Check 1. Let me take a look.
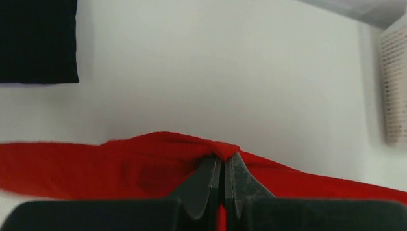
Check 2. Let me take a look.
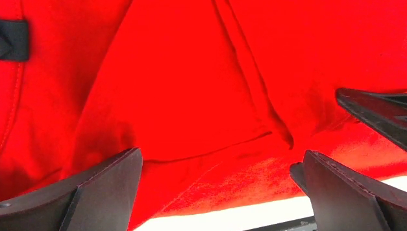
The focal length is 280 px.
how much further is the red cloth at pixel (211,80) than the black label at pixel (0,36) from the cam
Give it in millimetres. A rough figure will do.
about 41 millimeters

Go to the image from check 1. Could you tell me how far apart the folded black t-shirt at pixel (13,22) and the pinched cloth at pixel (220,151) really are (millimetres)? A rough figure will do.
about 332 millimeters

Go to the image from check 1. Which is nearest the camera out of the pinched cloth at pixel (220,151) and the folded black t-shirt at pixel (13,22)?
the pinched cloth

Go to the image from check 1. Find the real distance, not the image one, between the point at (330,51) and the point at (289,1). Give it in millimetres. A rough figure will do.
about 139 millimeters

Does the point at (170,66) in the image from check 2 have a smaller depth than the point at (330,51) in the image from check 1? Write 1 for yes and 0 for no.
1

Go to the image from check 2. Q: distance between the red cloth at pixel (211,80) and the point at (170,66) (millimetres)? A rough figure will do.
about 25 millimeters

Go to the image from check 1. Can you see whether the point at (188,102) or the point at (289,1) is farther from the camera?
the point at (289,1)

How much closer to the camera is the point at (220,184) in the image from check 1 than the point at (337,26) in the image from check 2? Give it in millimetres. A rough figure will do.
71 millimeters

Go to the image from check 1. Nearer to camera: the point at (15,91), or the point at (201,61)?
the point at (15,91)

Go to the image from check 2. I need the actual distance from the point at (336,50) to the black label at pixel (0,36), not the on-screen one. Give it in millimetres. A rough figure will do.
about 181 millimeters

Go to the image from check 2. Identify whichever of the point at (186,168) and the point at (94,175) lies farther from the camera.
the point at (186,168)

